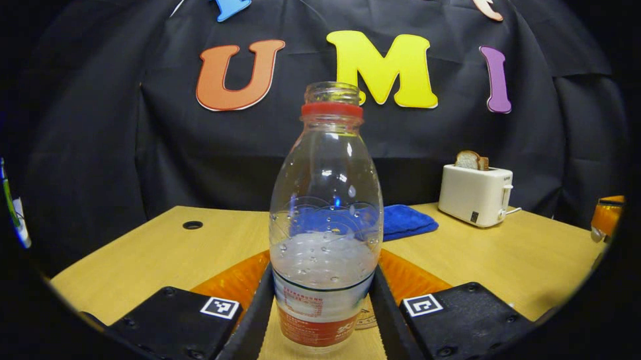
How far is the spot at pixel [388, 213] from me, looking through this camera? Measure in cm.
Around 49.2 cm.
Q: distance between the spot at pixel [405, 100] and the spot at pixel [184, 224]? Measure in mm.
Around 697 mm.
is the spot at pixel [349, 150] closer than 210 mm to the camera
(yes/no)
Yes.
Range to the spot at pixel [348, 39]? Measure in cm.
Around 49.6 cm.
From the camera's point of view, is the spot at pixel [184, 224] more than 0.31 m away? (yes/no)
Yes.
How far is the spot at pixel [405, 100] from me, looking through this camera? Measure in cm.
Around 52.5 cm.
